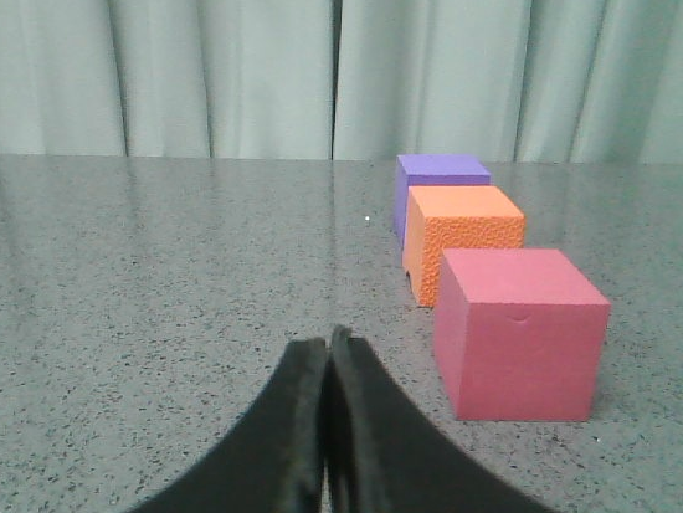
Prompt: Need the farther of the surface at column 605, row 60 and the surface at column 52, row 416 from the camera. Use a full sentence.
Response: Comparing how far the surface at column 605, row 60 and the surface at column 52, row 416 are from the camera, the farther is the surface at column 605, row 60.

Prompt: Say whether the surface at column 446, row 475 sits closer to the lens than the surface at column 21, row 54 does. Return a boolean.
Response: true

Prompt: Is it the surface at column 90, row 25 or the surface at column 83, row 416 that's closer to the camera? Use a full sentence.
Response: Of the surface at column 90, row 25 and the surface at column 83, row 416, the lower depth value goes to the surface at column 83, row 416.

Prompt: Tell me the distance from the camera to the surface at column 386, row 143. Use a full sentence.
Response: In camera coordinates, the surface at column 386, row 143 has a depth of 712 millimetres.

